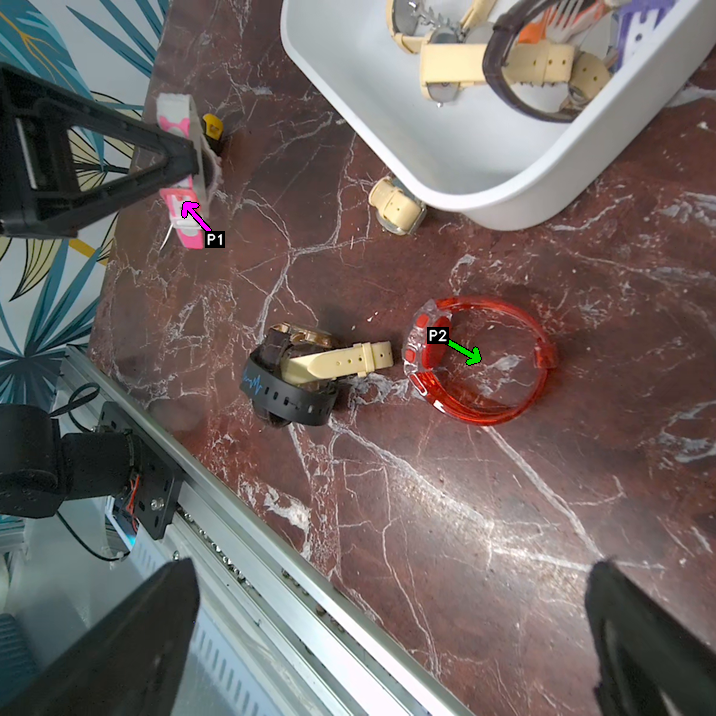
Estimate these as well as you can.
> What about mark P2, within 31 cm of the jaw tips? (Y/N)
Y.
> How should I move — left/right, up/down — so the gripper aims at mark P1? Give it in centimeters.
11.2 cm left and 5.6 cm up.
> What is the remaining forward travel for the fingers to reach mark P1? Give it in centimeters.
17.1 cm.
